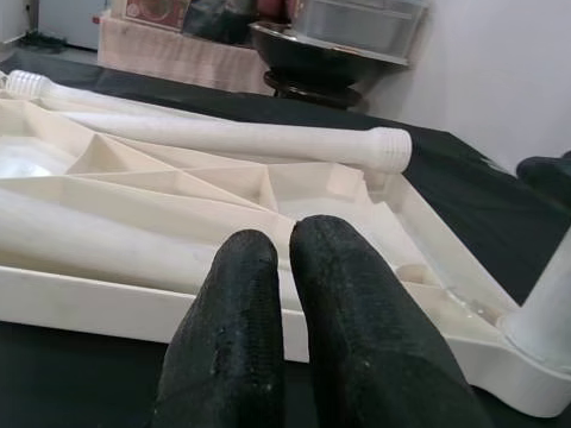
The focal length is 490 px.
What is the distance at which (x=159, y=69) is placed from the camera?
4.428 ft

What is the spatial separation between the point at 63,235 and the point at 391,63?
102.9 centimetres

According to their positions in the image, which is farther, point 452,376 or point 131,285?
point 131,285

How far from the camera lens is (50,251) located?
23.2cm

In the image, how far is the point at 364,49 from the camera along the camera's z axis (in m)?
1.112

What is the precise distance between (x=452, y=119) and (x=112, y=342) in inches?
34.69

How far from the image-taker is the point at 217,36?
4.428 ft

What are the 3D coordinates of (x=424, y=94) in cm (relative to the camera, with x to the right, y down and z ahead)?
(30.7, -26.5, 108.3)

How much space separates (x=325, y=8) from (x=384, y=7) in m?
0.133

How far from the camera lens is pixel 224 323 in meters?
0.068

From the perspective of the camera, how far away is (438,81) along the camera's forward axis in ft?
3.403

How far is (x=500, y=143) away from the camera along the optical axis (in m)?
0.858

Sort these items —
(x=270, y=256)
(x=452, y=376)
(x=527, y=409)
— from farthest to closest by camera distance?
(x=527, y=409) > (x=270, y=256) > (x=452, y=376)

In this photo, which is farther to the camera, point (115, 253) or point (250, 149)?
point (250, 149)

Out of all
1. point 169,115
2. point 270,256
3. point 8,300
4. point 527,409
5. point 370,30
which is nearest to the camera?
point 270,256

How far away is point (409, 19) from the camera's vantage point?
1.092 meters

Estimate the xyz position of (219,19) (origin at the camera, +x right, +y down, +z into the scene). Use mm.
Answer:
(-185, -547, 1332)

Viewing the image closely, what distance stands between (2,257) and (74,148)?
0.208 m

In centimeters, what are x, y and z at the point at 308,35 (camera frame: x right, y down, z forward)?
(5.3, -40.8, 109.2)

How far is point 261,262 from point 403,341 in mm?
29

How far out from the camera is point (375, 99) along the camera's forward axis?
4.244 feet

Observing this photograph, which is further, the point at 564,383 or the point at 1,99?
the point at 1,99

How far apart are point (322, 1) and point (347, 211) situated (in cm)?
74.2
